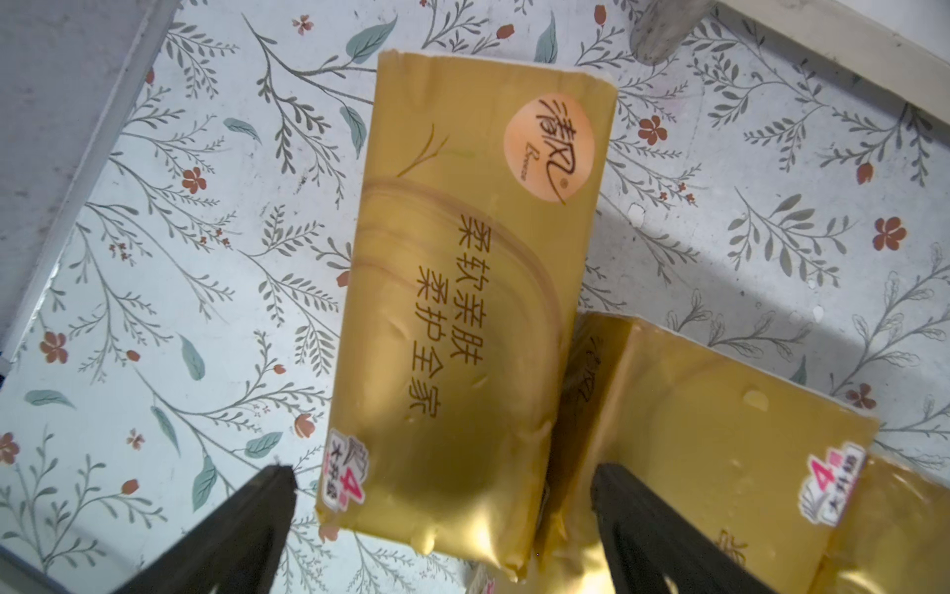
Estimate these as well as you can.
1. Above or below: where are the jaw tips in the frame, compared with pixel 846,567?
above
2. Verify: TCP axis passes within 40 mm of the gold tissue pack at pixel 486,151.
nope
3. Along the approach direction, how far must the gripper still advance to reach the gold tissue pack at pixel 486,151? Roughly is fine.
around 4 cm
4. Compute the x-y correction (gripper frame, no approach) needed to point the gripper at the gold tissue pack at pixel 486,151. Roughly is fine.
1 cm to the right / 8 cm up
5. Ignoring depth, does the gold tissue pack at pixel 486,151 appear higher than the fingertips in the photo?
yep
